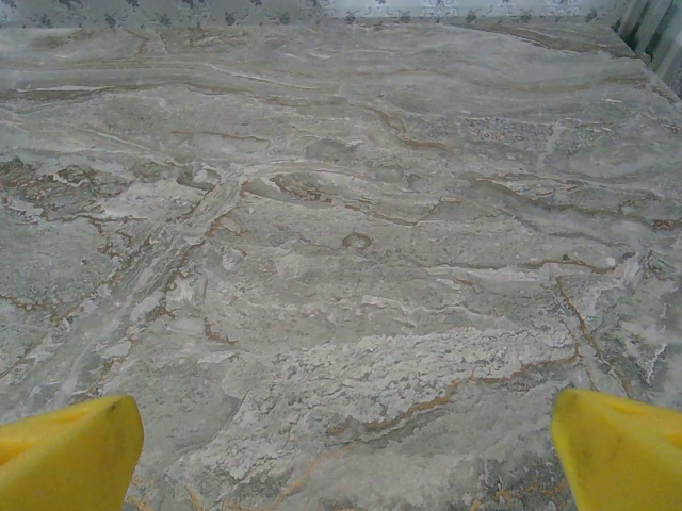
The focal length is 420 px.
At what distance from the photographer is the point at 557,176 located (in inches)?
9.48

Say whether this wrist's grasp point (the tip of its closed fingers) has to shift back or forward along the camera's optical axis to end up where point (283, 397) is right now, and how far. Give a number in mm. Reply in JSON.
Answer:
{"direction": "forward", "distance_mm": 67}

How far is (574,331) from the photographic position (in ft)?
0.581

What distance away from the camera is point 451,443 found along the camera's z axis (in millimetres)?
149

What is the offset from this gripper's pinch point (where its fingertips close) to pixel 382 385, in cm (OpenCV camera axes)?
(1.4, 1.6, 6.9)

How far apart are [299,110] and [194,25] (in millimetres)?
171

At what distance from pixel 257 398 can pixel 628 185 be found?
230 millimetres

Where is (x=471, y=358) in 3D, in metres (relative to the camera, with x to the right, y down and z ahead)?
(0.053, 0.042, 0.170)

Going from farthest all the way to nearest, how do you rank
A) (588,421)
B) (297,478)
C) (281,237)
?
(281,237), (297,478), (588,421)

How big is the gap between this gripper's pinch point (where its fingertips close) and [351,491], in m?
0.064

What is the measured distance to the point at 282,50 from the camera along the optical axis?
0.341m

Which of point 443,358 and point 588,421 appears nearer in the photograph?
point 588,421

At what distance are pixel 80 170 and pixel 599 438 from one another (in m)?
0.278

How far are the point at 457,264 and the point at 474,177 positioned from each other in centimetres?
6.7

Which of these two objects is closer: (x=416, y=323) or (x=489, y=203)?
(x=416, y=323)

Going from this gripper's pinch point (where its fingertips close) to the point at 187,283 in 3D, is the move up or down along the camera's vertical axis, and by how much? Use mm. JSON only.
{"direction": "up", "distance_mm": 22}

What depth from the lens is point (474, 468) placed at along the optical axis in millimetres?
144

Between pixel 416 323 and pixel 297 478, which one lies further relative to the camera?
pixel 416 323

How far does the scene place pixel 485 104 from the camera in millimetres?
289

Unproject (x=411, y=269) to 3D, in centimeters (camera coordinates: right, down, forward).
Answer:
(3.3, 0.7, 19.9)

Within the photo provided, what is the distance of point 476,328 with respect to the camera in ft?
0.586

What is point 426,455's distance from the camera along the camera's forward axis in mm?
147

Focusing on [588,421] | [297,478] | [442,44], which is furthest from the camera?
[442,44]

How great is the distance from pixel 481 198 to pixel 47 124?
0.931 ft

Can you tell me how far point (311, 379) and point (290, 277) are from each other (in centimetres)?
5.2

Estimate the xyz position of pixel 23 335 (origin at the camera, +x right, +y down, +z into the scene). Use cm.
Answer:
(-13.8, 3.5, 17.8)

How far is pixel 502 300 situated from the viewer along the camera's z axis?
18.7cm
